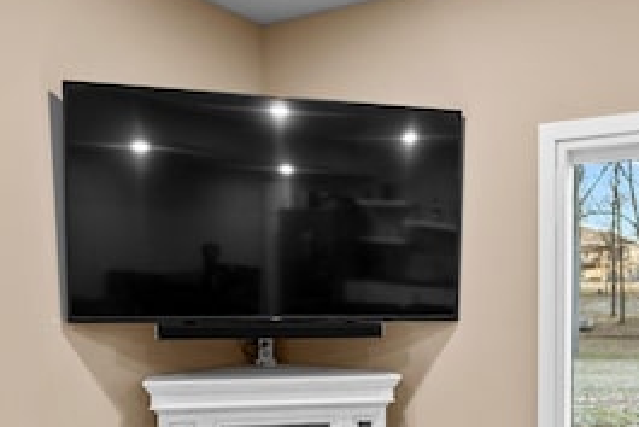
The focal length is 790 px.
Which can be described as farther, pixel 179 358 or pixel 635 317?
pixel 179 358

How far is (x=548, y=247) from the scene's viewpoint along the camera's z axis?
3037mm

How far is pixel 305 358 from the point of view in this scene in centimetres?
376

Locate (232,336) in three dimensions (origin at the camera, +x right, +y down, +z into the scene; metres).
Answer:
(-0.35, 0.51, 3.27)

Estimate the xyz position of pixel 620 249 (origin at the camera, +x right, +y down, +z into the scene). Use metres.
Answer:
(1.20, 0.14, 3.02)

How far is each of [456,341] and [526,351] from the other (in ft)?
1.07

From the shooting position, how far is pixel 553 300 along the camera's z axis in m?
3.01

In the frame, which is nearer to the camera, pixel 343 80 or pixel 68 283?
pixel 68 283

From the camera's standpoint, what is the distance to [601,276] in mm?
3047

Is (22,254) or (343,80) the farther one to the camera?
(343,80)

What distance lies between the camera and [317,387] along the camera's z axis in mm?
3180

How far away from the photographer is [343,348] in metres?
3.65

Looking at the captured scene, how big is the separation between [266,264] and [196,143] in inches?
21.1

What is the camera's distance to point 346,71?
3718 mm

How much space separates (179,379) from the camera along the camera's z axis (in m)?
3.15

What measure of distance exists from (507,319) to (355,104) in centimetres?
107

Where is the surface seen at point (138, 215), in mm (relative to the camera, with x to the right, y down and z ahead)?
(-672, 24, 3147)

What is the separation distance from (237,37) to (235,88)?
0.24 m

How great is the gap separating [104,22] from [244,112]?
632mm

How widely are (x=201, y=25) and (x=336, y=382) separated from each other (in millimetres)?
1697

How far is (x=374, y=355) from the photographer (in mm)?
3530
